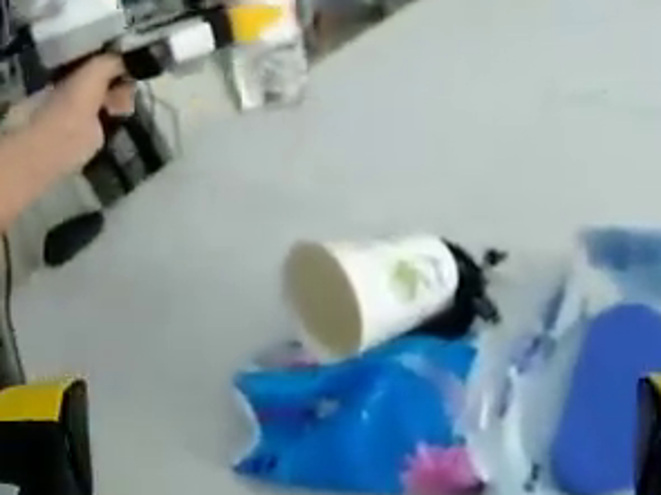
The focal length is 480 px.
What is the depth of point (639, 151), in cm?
34.7
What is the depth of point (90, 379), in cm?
31.7
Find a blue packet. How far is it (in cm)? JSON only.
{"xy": [361, 424], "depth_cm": 20.0}
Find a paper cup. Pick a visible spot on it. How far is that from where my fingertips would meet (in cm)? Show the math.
Where the fingertips would meet: at (398, 373), depth ≈ 12.8 cm
Paper cup: at (357, 294), depth ≈ 22.4 cm
Forward = object depth - fingertip depth = 22.4 - 12.8 = 9.6 cm
Right of the fingertips ≈ -1.2 cm
Down from the fingertips ≈ 0.0 cm
Total distance = √(forward² + right² + down²) = √(9.6² + (-1.2)² + 0.0²) = 9.7 cm
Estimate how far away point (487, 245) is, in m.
0.32
